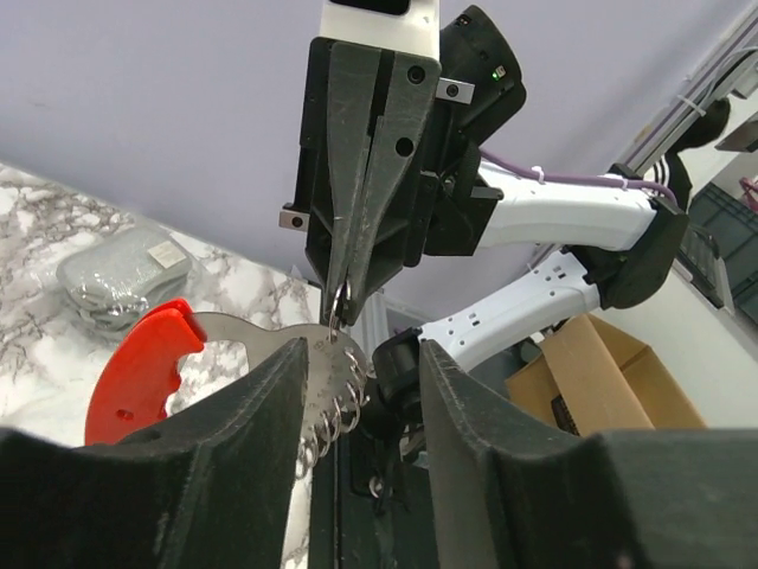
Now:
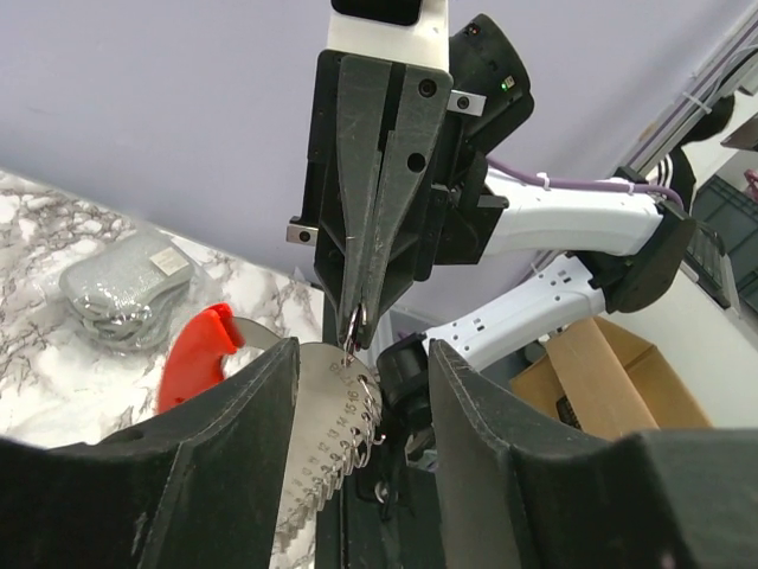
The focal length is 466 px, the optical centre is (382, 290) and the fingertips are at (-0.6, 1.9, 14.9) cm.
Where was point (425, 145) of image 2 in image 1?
[414, 130]
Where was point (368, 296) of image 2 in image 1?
[354, 274]
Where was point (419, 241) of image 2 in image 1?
[409, 226]
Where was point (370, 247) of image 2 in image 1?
[357, 227]
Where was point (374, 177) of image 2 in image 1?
[363, 160]
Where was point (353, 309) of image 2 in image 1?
[338, 286]
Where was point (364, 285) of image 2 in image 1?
[349, 263]
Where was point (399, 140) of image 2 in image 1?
[388, 125]
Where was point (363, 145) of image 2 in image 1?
[352, 129]
